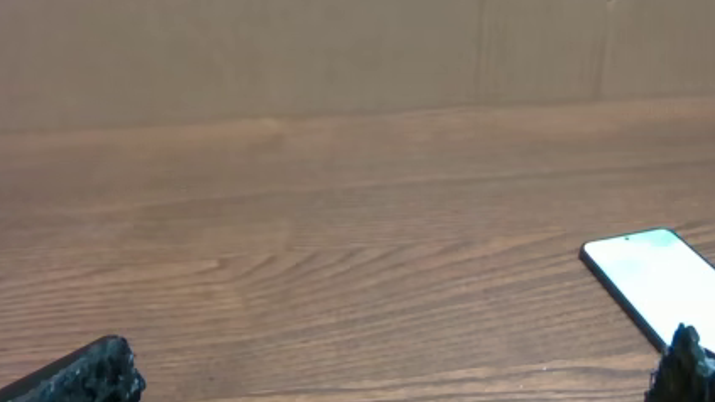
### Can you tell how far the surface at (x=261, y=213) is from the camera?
45.6 cm.

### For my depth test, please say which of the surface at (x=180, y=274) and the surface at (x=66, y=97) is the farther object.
The surface at (x=66, y=97).

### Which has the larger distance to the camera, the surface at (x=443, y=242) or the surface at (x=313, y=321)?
The surface at (x=443, y=242).

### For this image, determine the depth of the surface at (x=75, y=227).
45.7 cm.

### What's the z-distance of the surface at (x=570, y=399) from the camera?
28.5 cm.

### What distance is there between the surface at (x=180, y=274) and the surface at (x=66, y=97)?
32.2 cm.

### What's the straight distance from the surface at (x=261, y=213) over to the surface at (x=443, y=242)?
15.2 cm.

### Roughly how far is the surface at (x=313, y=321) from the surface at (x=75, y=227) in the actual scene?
23.1 cm.

